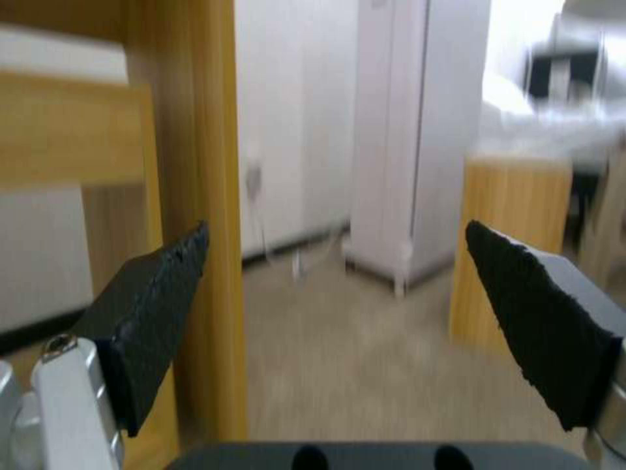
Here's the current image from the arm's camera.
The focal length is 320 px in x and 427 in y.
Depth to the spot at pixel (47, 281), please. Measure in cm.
around 82.8 centimetres
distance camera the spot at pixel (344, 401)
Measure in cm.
around 68.4 centimetres
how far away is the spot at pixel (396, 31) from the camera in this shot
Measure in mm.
around 1007 millimetres
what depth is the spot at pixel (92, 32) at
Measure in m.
around 0.612 metres
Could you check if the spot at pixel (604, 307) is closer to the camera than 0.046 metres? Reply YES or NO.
NO
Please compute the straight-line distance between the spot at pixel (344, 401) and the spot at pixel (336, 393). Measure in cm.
around 2.7 centimetres
